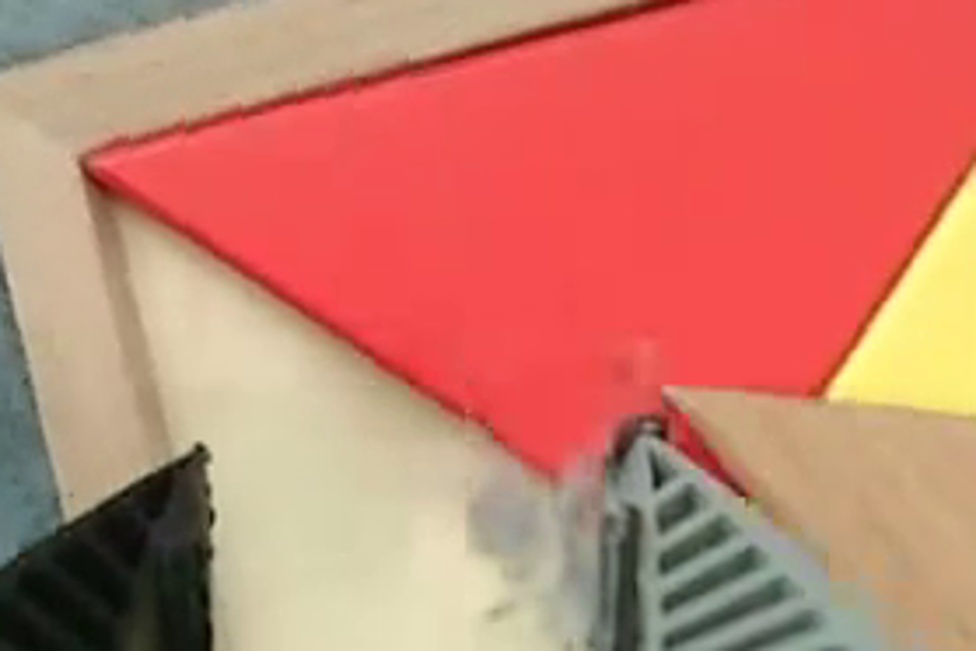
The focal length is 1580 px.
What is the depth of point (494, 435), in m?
0.142
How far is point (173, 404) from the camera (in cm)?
15.4
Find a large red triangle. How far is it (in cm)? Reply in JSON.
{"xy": [564, 222], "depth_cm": 14.0}
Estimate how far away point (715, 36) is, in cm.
13.8
